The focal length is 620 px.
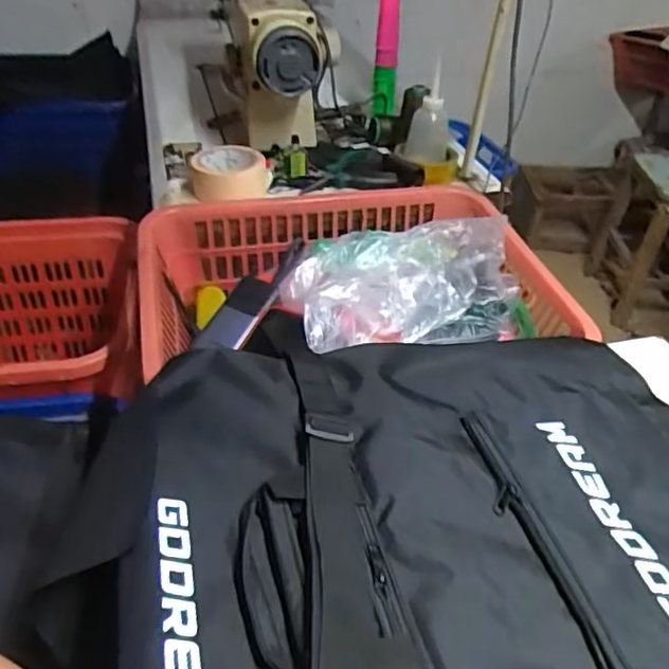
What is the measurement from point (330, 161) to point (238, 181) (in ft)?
0.585

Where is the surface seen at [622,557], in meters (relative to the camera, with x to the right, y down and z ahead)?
(0.200, 0.154, 0.428)

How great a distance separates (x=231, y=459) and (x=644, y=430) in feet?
1.137

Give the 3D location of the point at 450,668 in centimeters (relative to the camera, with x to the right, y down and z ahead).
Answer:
(6.8, 19.7, 36.4)

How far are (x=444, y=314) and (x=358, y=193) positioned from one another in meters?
0.263

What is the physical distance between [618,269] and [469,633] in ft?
5.762

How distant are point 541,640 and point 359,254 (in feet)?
1.672

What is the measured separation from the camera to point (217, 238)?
2.730 ft

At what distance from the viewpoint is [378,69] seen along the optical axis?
103.1cm

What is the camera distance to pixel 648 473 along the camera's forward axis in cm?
48.5

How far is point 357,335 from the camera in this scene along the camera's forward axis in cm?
72.3

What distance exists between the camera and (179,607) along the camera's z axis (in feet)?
1.296

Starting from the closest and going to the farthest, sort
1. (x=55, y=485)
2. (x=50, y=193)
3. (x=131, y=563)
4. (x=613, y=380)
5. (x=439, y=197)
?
(x=131, y=563)
(x=613, y=380)
(x=55, y=485)
(x=439, y=197)
(x=50, y=193)

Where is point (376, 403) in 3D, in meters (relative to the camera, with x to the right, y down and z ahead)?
(0.036, 0.059, 0.525)

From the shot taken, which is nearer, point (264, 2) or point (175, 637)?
point (175, 637)

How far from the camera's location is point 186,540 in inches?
17.07

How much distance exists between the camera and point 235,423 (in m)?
0.514

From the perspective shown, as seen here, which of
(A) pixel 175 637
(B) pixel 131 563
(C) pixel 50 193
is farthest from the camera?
(C) pixel 50 193

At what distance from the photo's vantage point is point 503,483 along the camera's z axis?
0.471 meters

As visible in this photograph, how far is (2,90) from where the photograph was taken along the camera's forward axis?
1558 millimetres

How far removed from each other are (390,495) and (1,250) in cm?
89.3

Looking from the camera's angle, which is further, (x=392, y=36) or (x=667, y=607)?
(x=392, y=36)
